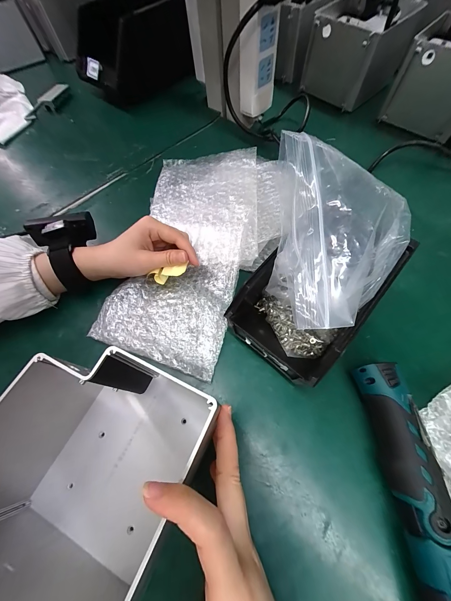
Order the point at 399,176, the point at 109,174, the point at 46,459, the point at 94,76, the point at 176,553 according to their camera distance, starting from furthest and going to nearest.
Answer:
the point at 94,76 → the point at 109,174 → the point at 399,176 → the point at 46,459 → the point at 176,553

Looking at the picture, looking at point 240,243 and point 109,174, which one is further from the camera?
point 109,174

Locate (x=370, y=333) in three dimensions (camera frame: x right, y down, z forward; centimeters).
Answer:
(16.7, 3.8, 27.1)

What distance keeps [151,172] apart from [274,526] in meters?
0.488

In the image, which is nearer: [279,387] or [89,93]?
[279,387]

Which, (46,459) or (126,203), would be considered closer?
(46,459)

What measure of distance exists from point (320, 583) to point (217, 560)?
0.463 feet

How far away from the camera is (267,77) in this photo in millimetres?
368

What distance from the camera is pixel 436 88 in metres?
0.362

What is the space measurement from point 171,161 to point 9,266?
0.944ft

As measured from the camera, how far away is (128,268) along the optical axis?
27.5cm

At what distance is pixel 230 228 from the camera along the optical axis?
0.298 metres

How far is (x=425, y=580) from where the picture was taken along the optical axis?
6.48 inches

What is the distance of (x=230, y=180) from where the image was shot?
1.147 ft

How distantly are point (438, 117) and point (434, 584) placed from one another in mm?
572

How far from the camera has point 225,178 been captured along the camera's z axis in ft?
1.165

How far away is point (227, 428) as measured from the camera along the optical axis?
173 millimetres

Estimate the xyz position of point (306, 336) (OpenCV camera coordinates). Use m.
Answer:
(0.084, 0.037, 0.243)

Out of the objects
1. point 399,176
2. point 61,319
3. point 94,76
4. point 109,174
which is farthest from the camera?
point 94,76

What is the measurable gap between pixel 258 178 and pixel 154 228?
19.2cm

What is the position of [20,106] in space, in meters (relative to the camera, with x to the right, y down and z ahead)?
(-0.420, -0.399, 0.482)

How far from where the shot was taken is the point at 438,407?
214 mm

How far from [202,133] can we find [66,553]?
1.917ft
